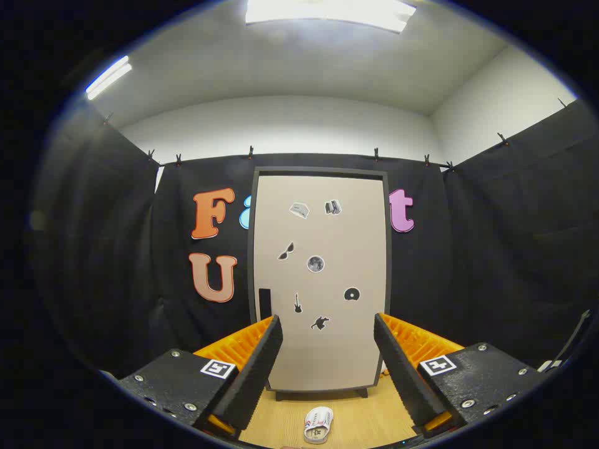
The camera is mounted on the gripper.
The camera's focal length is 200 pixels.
Based on this photo, what's the distance between the cabinet door at pixel (x=319, y=280) and point (x=279, y=214)?
A) 22.2cm
B) 10.9cm
C) 5.4cm
D) 2.7cm
-> A) 22.2cm
Which one is more distant from the lens: point (x=400, y=312) or the cabinet door at pixel (x=319, y=280)?
A) the cabinet door at pixel (x=319, y=280)
B) point (x=400, y=312)
-> B) point (x=400, y=312)
How far is the shoe cabinet at pixel (x=254, y=250) from where the picture was taken?
A) 537.8cm
B) 114.3cm
C) 52.7cm
D) 247.9cm
-> C) 52.7cm
Can you estimate how far point (x=400, y=312) is from the shoe cabinet at pixel (x=254, y=250)?
A) 89.7cm
B) 157.5cm
-> A) 89.7cm
Between point (x=332, y=137) and point (x=177, y=196), what's closest to the camera?
A) point (x=332, y=137)
B) point (x=177, y=196)
-> B) point (x=177, y=196)
Tell me the distance from the viewpoint to point (x=493, y=299).
A) 90.5cm
B) 130.2cm
C) 43.8cm
D) 63.0cm
-> D) 63.0cm
Say whether point (x=481, y=141) sits closer to the lens than point (x=402, y=126) does.
A) No
B) Yes
-> B) Yes
Find the distance between point (x=279, y=214) and the camera.
A) 54.0cm
B) 116.1cm
C) 25.1cm
-> A) 54.0cm
